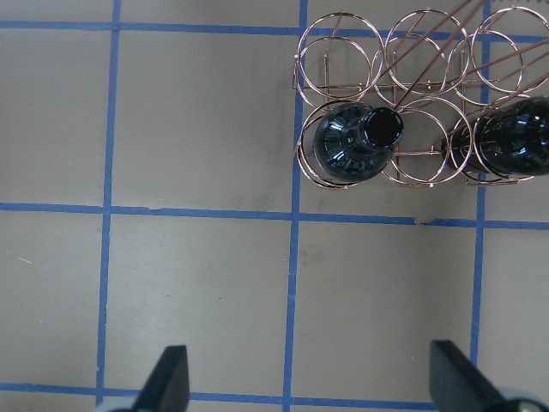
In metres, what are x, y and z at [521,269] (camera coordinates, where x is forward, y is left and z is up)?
(0.508, -0.312, -0.085)

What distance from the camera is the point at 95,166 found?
51.6 cm

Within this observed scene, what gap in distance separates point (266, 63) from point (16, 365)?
1.686ft

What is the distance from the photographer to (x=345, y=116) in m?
0.34

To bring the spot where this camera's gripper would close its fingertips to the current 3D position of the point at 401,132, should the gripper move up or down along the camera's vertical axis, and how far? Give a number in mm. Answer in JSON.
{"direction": "up", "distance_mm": 106}

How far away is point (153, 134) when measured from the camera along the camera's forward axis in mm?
514

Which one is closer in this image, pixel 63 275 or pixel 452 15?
pixel 452 15

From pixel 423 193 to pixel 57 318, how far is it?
50.3 cm

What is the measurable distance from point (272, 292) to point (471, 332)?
262mm

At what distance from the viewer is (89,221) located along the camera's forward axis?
0.52m

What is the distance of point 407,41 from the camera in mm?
509

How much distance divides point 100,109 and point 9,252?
223mm

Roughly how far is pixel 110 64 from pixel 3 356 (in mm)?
409

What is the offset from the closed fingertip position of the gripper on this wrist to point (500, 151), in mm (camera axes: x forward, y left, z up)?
(207, -194, 108)

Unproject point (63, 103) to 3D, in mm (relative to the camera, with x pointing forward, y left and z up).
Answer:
(515, 281, 130)

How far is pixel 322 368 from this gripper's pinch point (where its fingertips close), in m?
0.39

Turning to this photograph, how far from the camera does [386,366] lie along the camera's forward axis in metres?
0.51

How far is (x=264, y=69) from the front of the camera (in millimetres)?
512

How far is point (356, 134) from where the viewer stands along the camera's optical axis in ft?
0.96

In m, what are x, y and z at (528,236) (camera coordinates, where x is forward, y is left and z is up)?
(0.508, -0.320, -0.043)

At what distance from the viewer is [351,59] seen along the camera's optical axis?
511 mm

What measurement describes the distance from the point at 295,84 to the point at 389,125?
0.28 metres

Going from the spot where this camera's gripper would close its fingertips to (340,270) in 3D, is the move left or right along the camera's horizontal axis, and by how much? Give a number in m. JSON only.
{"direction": "right", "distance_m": 0.068}
